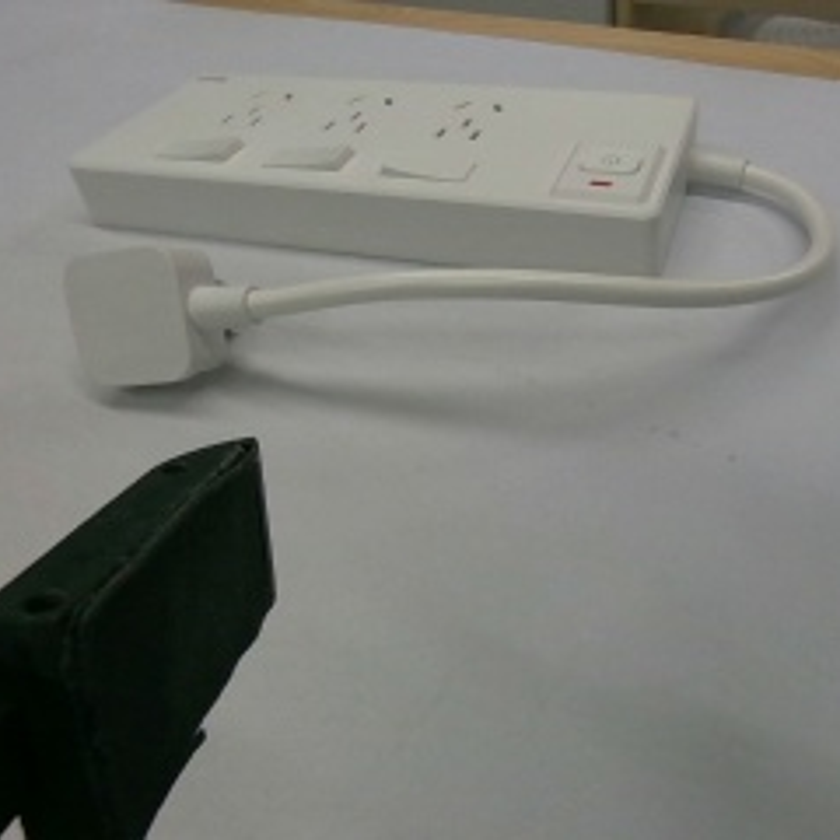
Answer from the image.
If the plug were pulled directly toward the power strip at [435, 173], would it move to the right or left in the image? right
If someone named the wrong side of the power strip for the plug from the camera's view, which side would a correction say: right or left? left
